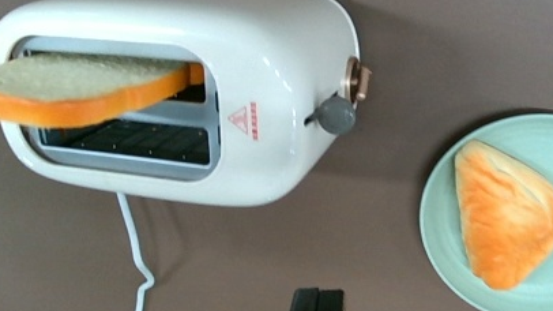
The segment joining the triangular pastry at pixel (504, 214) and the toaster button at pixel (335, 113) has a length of 178 mm.
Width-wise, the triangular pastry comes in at 107 mm.
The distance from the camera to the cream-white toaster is 305 mm.
